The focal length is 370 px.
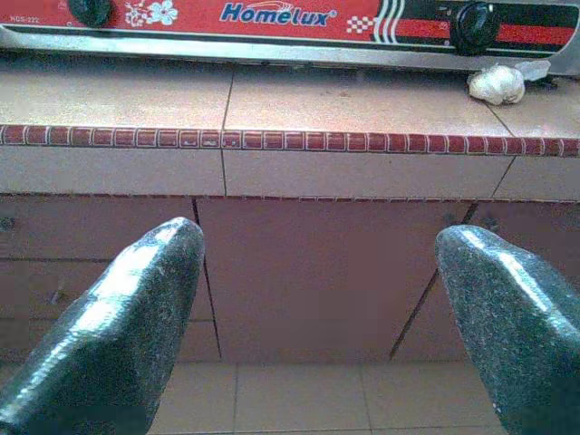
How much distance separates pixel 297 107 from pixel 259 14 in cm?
10.7

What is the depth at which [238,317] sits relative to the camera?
0.682 meters

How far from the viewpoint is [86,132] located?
32.3 centimetres

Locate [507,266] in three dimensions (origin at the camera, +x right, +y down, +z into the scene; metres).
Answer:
(0.044, 0.011, 0.072)

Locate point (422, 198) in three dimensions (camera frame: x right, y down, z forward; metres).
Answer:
(0.143, -0.013, 0.392)

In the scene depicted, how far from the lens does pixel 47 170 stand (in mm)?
340

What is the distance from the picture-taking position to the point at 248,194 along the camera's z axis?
372 millimetres

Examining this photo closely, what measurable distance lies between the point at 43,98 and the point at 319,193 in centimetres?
28.8

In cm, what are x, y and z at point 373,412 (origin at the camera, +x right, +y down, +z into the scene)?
(18.1, 43.6, 77.9)

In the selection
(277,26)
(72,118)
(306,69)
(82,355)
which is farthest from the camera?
(306,69)

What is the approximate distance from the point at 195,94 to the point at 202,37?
0.201ft

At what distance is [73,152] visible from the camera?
0.328 meters

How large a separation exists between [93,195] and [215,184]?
12.7 centimetres

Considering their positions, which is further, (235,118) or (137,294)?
(235,118)

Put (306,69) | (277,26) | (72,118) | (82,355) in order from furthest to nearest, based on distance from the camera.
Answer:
(306,69), (277,26), (72,118), (82,355)

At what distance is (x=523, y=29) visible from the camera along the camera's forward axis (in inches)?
15.43

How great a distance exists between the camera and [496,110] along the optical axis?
15.20 inches

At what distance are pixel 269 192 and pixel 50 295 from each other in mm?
477

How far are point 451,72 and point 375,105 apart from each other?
0.356 ft

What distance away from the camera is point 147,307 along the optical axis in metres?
0.065

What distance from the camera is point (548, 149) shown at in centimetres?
35.0

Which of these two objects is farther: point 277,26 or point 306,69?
point 306,69

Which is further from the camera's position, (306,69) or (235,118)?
(306,69)
